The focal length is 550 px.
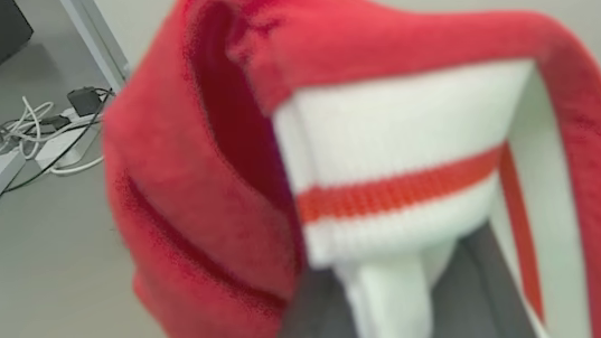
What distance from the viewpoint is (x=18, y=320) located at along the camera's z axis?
3.213 feet

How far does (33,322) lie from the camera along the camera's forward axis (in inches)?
37.87

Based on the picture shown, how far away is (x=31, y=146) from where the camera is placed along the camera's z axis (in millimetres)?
1452

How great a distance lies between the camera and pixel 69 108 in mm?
1615

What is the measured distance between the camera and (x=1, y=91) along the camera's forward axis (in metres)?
1.896
